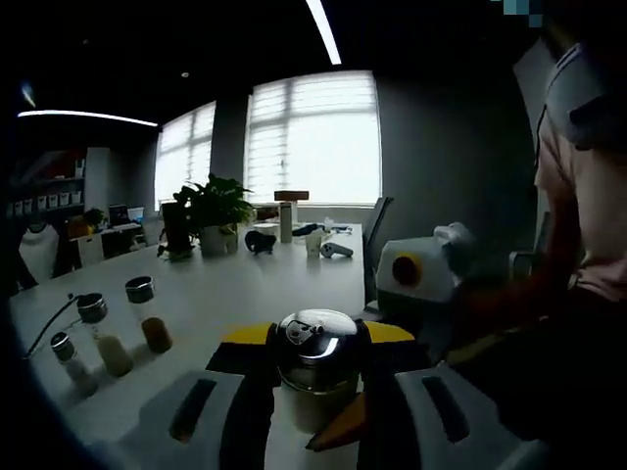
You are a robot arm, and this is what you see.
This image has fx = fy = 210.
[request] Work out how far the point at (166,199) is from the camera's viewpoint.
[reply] 2.95 m
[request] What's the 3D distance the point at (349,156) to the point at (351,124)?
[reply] 0.39 m
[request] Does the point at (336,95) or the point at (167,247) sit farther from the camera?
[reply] the point at (336,95)
